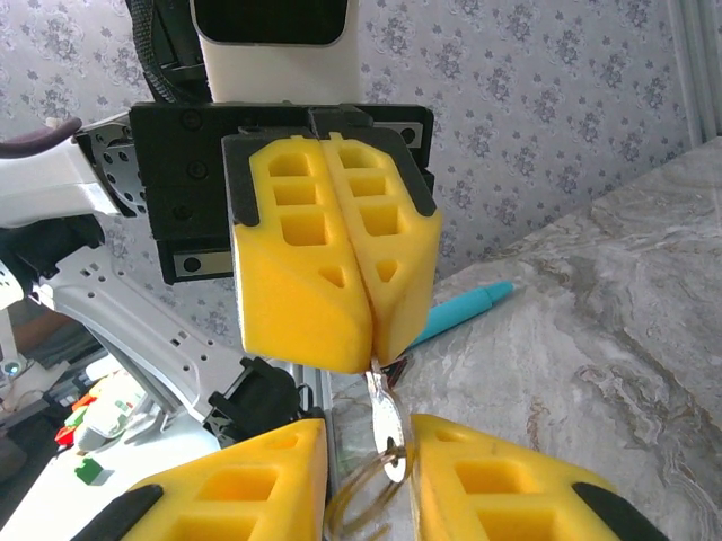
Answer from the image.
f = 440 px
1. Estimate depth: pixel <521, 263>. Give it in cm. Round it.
65 centimeters
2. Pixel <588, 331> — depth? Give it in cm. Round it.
47 centimeters
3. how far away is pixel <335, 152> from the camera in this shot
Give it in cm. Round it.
12 centimeters
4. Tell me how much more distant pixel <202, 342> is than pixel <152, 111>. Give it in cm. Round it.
30 centimeters
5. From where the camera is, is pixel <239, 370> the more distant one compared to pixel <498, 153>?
no
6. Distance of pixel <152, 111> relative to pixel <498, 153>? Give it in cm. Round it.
66 centimeters
